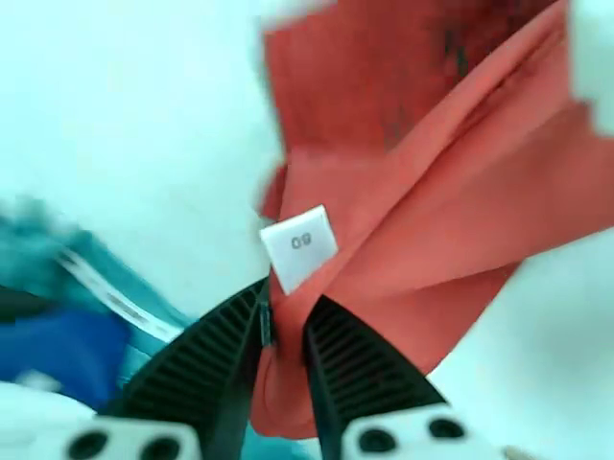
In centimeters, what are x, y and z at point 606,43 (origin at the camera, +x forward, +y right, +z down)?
(19.7, 13.7, -8.5)

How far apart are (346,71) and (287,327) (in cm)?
13.6

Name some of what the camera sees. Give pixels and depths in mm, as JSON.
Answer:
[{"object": "small white tag", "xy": [299, 244], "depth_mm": 126}]

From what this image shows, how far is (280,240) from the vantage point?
4.92 inches

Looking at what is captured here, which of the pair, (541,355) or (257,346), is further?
(541,355)

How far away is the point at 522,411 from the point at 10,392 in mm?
263

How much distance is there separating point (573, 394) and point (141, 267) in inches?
9.75

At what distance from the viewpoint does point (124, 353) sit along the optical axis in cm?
25.0

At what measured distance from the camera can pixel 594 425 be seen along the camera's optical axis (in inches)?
9.21

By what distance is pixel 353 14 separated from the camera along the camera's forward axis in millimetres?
204

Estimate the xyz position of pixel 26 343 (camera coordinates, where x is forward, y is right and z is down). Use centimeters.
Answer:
(22.1, -14.3, 5.8)

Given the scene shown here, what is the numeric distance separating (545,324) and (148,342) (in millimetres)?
219

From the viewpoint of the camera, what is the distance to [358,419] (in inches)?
3.21

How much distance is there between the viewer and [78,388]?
22.4cm

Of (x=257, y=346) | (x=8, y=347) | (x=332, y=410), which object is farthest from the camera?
(x=8, y=347)

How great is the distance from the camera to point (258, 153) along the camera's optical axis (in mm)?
228

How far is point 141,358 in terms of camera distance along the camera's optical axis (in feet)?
0.837

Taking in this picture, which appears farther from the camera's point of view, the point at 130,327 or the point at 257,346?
the point at 130,327
